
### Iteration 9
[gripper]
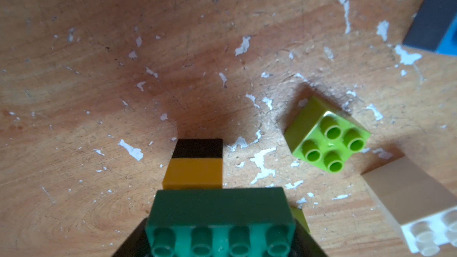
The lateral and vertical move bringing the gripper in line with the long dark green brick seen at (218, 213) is 0.000 metres to the left and 0.015 metres up.
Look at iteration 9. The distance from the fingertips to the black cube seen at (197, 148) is 0.045 metres.

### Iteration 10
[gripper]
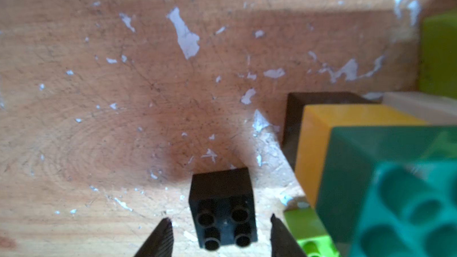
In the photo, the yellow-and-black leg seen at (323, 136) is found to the right of the gripper.
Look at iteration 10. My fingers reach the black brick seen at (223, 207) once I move 0.002 metres to the right, 0.011 metres up and 0.002 metres forward.
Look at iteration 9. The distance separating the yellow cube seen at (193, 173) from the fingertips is 0.028 metres.
